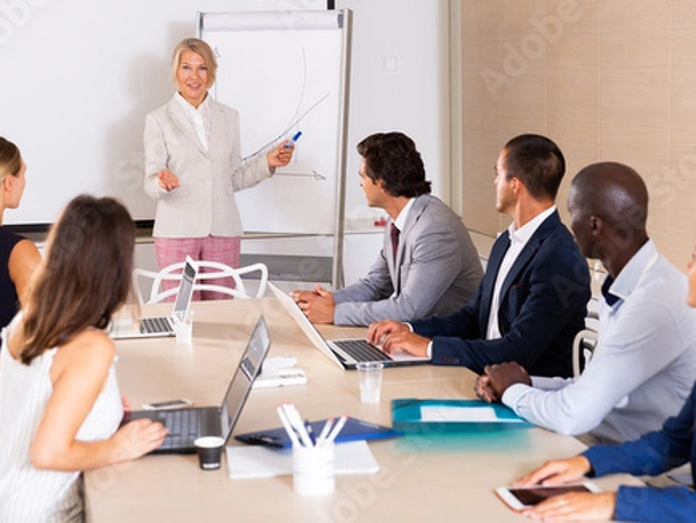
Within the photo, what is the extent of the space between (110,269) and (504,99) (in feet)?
13.8

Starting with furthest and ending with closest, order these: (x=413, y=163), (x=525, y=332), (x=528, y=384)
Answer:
(x=413, y=163)
(x=525, y=332)
(x=528, y=384)

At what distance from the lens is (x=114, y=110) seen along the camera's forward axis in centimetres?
587

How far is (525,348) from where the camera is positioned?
303 cm

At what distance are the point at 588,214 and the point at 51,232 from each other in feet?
4.05

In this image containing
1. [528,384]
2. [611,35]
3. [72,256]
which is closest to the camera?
[72,256]

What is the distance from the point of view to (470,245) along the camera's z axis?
12.4ft

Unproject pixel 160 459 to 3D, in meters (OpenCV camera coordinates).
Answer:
(-0.37, 0.39, 2.21)

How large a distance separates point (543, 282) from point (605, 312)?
0.45m

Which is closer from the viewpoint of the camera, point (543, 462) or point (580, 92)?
point (543, 462)

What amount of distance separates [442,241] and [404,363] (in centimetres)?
78

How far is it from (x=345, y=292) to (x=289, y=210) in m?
1.82

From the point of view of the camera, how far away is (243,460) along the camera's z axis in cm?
216

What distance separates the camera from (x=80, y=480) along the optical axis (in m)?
2.20

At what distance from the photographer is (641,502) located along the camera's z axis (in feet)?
5.99

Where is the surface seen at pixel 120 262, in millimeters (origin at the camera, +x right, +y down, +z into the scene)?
(-442, 3, 2175)

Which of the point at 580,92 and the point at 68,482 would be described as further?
the point at 580,92

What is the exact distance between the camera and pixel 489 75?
20.3ft

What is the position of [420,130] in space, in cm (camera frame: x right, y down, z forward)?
(43, -78, 668)

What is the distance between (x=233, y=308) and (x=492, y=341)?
1214 mm

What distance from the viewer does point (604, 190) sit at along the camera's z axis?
2.63 meters

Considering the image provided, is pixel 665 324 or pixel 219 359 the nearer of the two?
pixel 665 324

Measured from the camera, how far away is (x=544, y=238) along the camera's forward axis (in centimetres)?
315
